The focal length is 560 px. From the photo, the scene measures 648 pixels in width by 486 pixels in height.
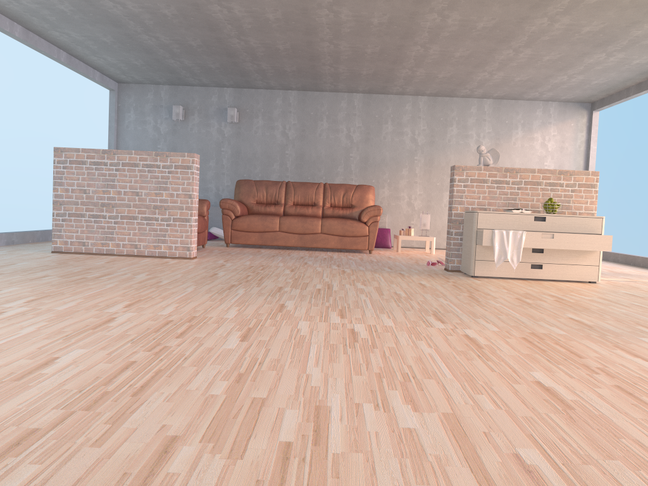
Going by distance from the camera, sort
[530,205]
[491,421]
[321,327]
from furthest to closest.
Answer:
[530,205] → [321,327] → [491,421]

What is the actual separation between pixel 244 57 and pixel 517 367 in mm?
6127

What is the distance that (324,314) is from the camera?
2.98 m

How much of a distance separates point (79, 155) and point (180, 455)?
16.5ft

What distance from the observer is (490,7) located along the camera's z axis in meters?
5.14

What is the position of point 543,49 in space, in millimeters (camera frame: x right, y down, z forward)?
(2465, -2174, 6291)

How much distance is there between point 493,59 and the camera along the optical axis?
6784 mm

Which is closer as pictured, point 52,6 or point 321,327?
point 321,327

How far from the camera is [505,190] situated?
551 cm

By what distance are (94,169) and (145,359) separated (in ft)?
13.6

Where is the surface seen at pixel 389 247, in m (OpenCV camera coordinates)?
(1.03, 0.06, 8.85)

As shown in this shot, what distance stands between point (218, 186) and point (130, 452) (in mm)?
8211

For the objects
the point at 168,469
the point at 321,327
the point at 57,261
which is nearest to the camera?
the point at 168,469

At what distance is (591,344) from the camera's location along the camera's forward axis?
99.8 inches

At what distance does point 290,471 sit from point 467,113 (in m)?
8.64

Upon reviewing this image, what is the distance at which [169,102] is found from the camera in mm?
9156

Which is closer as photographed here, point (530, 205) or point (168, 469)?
point (168, 469)

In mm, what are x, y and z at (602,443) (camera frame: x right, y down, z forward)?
(694, 500, 1401)

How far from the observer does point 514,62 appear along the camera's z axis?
6.91 m

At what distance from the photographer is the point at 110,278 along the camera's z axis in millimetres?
3961

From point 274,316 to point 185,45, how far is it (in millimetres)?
5030

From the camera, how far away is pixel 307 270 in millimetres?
5097
